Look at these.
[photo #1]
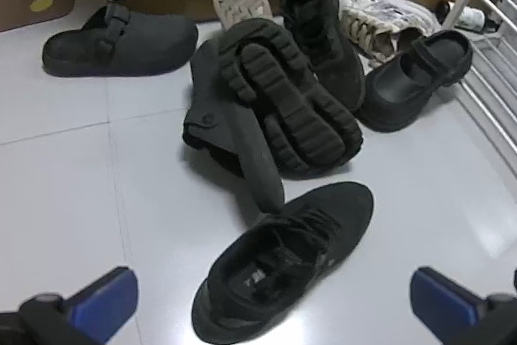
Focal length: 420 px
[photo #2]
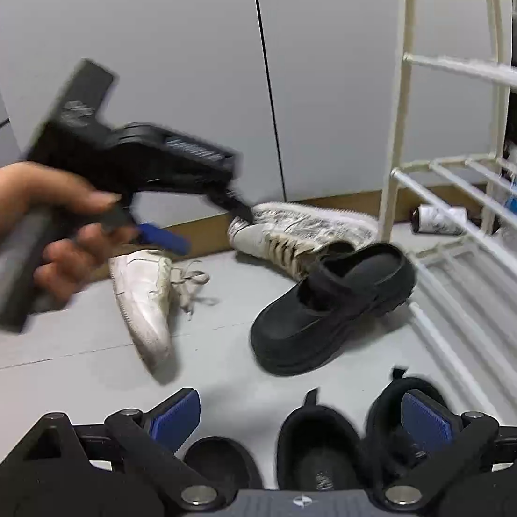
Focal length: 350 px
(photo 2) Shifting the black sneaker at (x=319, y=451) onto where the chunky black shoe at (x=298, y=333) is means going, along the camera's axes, 1.0 inches to the left, 4.8 inches up and 3.8 inches forward.
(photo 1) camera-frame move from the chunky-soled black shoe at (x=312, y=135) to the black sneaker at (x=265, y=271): 2.5 inches to the left, 6.6 inches down and 3.1 inches back
